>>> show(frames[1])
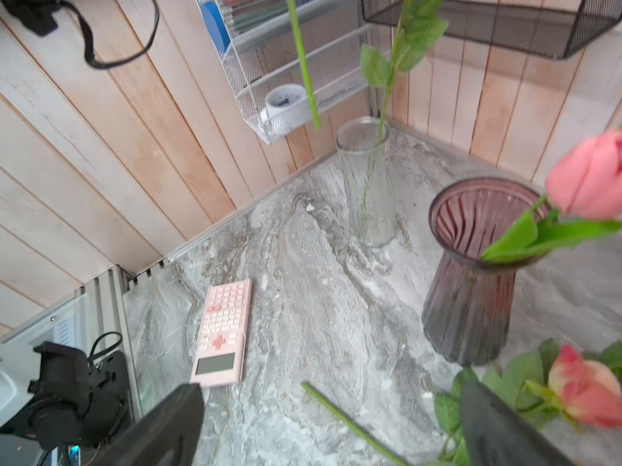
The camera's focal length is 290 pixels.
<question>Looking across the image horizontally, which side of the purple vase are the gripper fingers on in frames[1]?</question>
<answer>left</answer>
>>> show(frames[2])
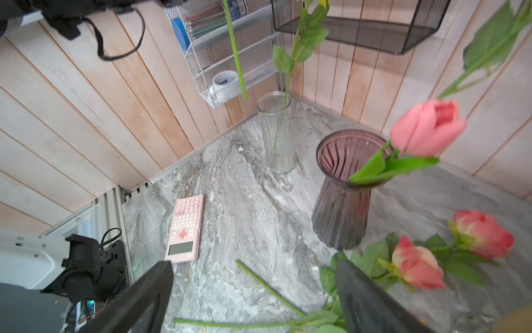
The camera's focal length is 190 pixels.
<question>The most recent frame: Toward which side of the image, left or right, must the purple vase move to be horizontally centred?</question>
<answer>left</answer>
